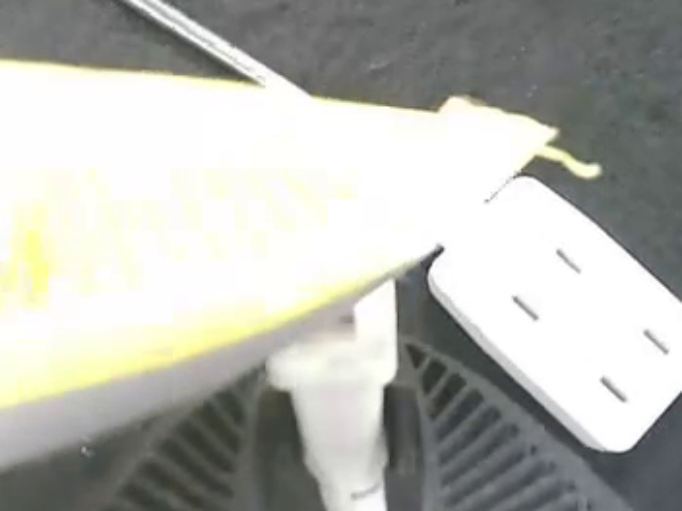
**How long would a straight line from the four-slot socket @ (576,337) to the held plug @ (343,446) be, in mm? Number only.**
58

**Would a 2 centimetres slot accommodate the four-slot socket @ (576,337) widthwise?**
No

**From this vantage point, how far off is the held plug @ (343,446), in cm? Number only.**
11.4

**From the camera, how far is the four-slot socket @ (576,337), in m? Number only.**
0.156

